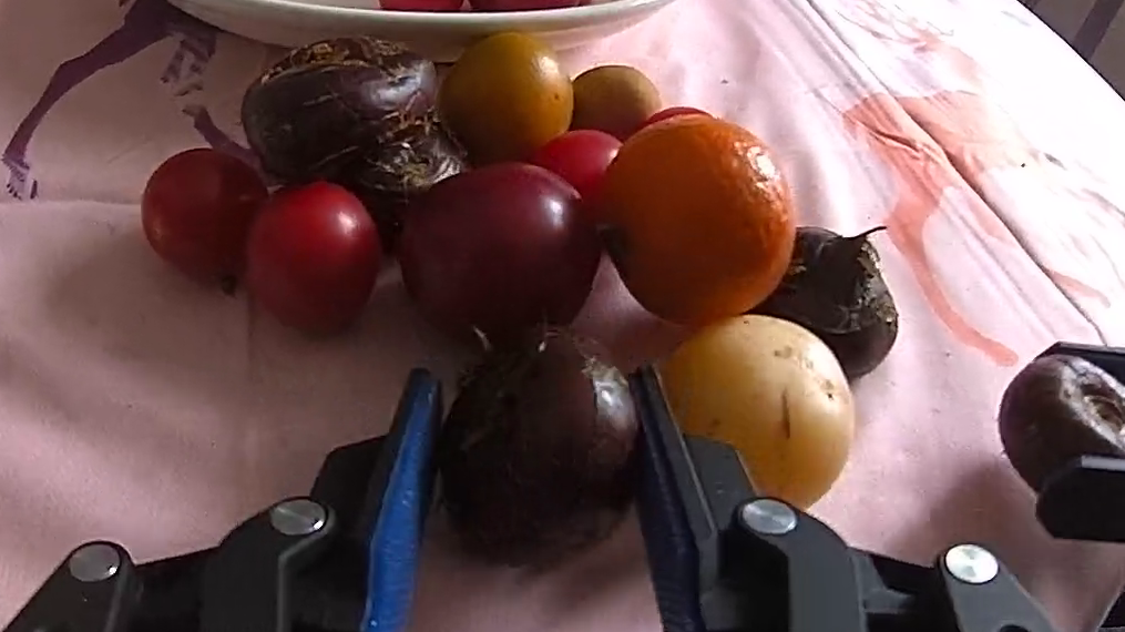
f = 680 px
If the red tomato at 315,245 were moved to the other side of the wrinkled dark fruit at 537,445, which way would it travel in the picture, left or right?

right

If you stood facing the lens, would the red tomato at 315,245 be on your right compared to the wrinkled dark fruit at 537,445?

yes

